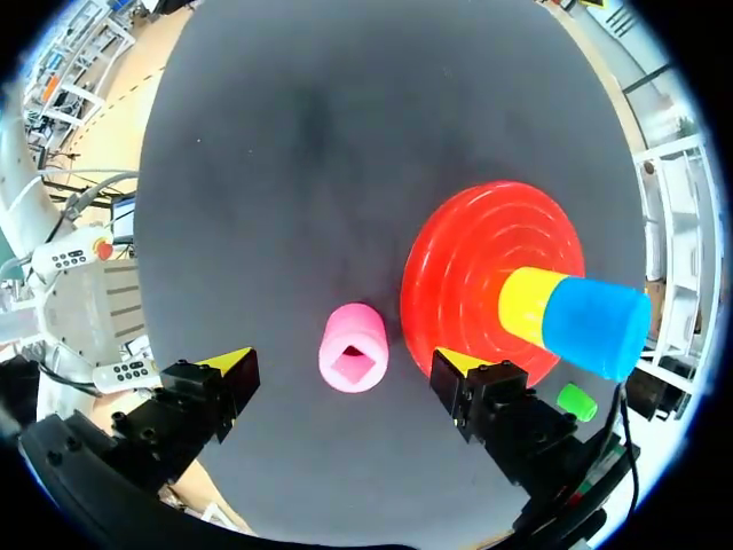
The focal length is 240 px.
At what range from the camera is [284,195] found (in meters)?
0.157

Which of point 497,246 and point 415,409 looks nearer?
point 497,246

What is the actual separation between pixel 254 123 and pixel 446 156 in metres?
0.147

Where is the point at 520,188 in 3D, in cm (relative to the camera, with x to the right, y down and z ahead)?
(11.4, -5.4, 12.9)

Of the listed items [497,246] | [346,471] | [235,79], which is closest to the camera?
[497,246]

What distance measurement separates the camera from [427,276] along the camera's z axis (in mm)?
136

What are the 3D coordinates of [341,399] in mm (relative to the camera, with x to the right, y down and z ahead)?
(-9, 101, 166)

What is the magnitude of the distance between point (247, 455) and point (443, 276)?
253 mm

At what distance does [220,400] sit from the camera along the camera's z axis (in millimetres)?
67

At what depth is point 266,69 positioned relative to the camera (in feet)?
0.491

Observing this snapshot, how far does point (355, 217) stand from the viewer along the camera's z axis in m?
0.156

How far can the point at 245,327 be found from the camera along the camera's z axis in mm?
165

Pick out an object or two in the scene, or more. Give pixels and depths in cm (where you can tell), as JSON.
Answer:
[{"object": "green cylinder", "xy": [576, 402]}, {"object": "pink cylinder", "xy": [353, 346], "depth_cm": 11.1}]

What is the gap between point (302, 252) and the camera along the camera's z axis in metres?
0.159

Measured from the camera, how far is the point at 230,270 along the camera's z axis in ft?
0.533

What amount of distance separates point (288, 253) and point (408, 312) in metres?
0.087

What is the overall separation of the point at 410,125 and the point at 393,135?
0.016m

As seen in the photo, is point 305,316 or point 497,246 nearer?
point 497,246
